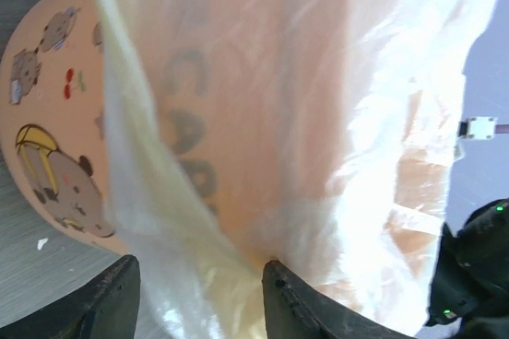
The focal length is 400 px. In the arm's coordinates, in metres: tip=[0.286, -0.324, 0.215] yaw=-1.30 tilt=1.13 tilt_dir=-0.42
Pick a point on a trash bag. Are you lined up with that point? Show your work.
Trash bag: at (283, 94)
Where the gripper would land, going straight down: (187, 262)
Gap right in the image ≈ 0.006 m
Gap up in the image ≈ 0.060 m
Image right, in the arm's axes = (cos(yaw), sin(yaw)) = (cos(-1.30), sin(-1.30)) = (0.267, -0.964)
Image up, in the arm's axes = (-sin(yaw), cos(yaw)) = (0.964, 0.267)
Move = gap right × image right + gap up × image up = 0.006 × (0.267, -0.964) + 0.060 × (0.964, 0.267) = (0.059, 0.010) m
Goal = tip + move = (0.286, -0.324) + (0.059, 0.010) = (0.345, -0.314) m
Distance to move = √(0.059² + 0.010²) = 0.060 m
Lined up (within 0.02 m)? 0.060 ≥ 0.02, so no
